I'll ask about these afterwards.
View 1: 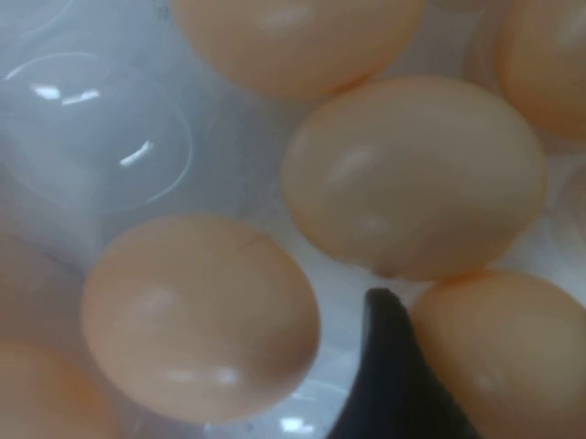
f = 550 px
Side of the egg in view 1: right.
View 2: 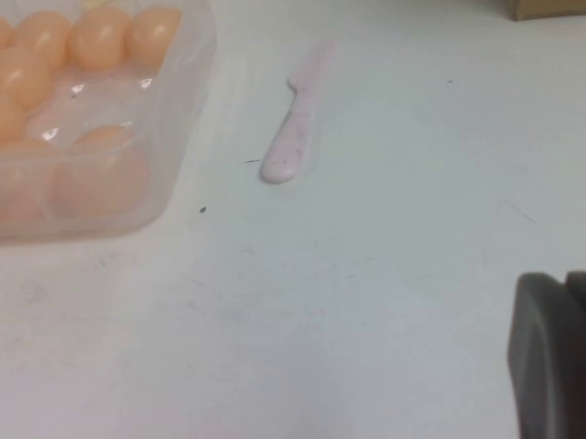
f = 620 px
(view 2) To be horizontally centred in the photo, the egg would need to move right.
